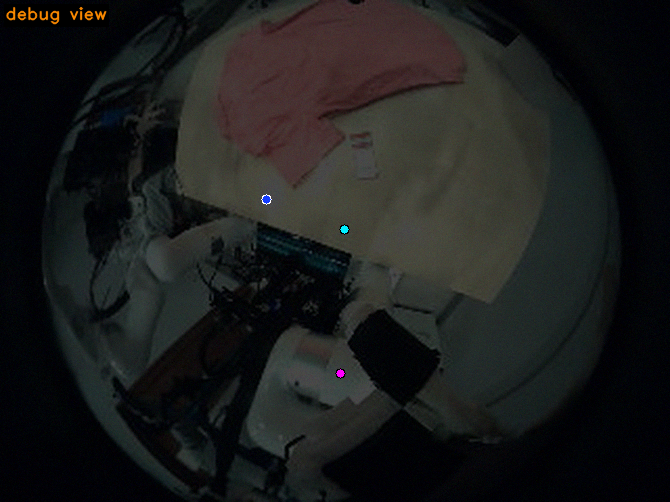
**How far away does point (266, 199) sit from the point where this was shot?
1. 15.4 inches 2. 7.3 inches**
1

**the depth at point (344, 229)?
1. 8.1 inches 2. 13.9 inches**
2

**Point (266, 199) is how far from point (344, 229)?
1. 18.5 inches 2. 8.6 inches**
2

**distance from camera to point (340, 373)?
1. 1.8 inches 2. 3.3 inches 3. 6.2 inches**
3

